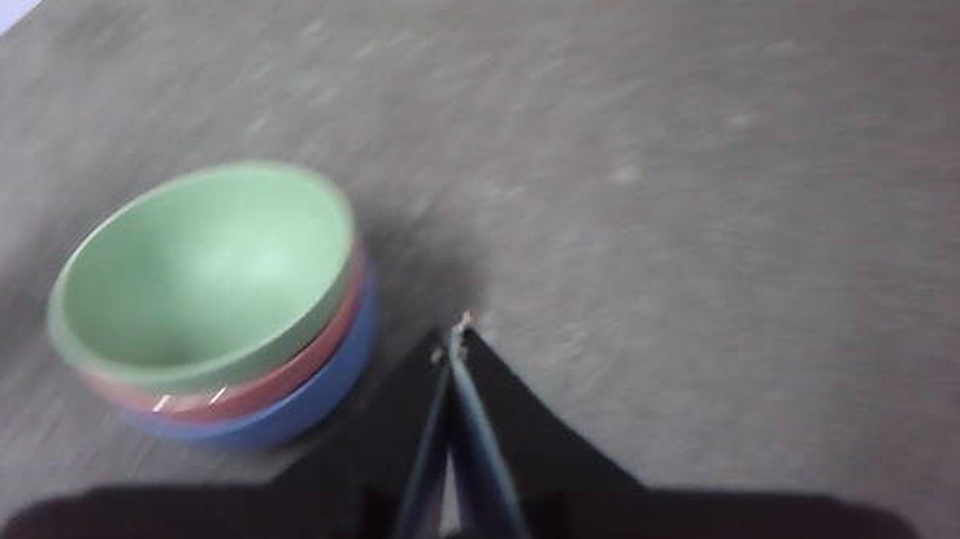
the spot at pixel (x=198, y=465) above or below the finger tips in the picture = below
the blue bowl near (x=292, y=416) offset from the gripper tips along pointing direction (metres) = 0.190
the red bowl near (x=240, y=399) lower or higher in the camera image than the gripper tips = lower
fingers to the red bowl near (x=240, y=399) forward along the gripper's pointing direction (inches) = 6.6
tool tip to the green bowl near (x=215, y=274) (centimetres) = 35.7
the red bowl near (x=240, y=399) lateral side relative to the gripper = left
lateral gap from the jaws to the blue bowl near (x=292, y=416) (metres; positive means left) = +0.079
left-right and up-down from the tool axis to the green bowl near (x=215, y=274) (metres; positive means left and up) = [+0.146, -0.135]
